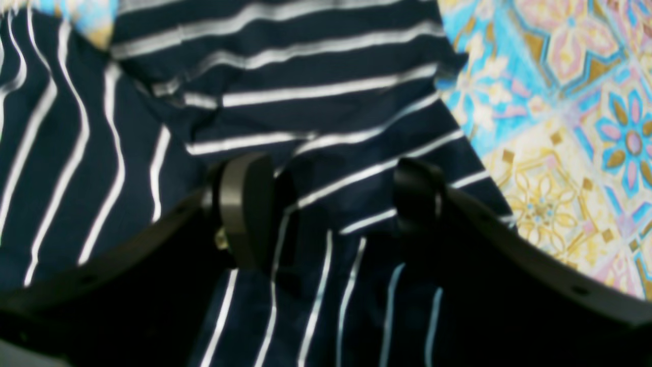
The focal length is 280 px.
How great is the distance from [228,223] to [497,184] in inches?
6.00

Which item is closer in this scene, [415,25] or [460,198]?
[460,198]

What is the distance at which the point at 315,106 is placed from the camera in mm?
160

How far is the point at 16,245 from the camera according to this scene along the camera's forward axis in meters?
0.142

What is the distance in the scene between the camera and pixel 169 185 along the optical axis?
14.9 centimetres

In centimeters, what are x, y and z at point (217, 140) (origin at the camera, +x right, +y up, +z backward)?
(-6.1, 2.4, -15.4)

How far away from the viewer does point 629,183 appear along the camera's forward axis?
0.170 metres

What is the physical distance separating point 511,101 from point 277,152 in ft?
0.472

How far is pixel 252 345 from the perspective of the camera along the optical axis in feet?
0.472

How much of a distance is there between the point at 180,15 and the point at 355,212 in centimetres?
15.1

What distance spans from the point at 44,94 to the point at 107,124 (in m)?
0.038

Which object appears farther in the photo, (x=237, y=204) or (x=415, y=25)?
(x=415, y=25)

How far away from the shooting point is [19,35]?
0.490 ft

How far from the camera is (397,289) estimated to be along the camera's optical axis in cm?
15.0

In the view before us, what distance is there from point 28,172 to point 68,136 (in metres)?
0.027

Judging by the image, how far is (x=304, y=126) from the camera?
0.159 m

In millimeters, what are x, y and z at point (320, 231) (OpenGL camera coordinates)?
(-4, -26, -153)

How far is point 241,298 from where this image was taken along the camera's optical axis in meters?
0.146

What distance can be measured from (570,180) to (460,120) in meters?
0.077

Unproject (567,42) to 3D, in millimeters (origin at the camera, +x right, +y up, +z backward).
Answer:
(155, 91, -177)
